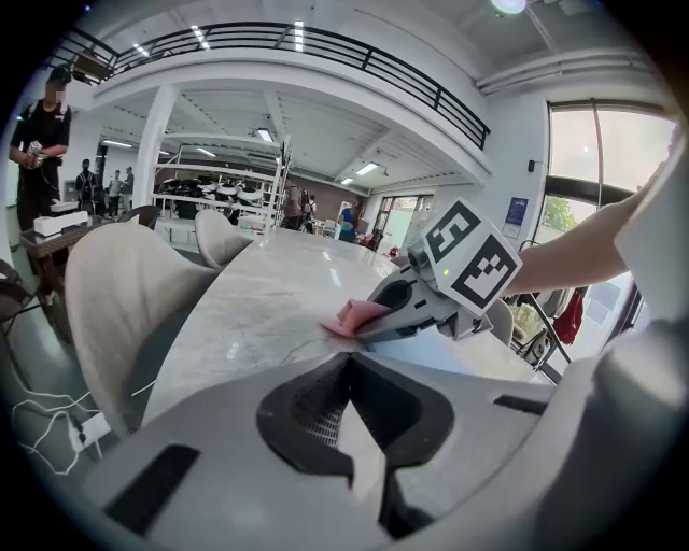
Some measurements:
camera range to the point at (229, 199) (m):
1.8
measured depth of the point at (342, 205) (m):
5.1
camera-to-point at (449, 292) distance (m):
0.1
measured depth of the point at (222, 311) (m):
0.2
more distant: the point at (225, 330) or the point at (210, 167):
point at (210, 167)
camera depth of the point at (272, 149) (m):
1.8
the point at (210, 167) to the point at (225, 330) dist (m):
2.5
